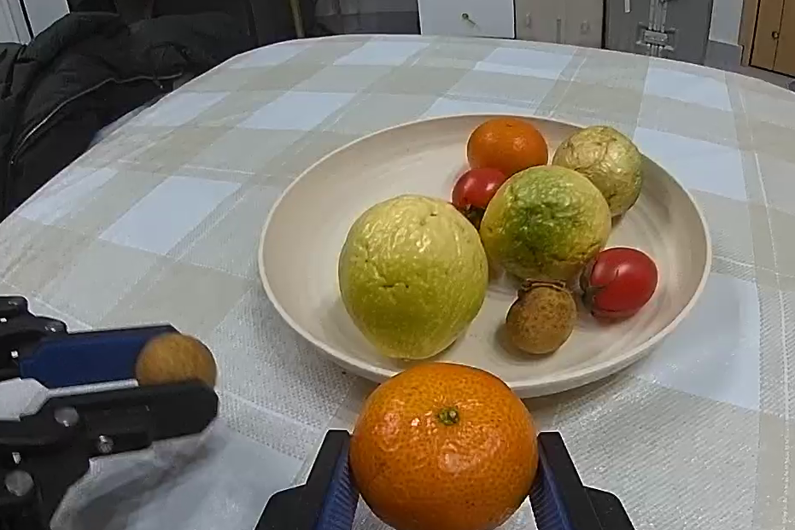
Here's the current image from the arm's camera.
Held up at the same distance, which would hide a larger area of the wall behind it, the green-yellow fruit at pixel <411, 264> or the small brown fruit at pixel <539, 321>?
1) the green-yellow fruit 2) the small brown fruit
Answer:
1
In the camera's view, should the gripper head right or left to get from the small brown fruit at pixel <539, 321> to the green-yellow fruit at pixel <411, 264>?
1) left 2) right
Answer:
1
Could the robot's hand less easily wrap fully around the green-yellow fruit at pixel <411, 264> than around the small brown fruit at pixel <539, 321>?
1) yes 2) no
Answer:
1
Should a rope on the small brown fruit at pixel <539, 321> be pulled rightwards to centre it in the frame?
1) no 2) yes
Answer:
1
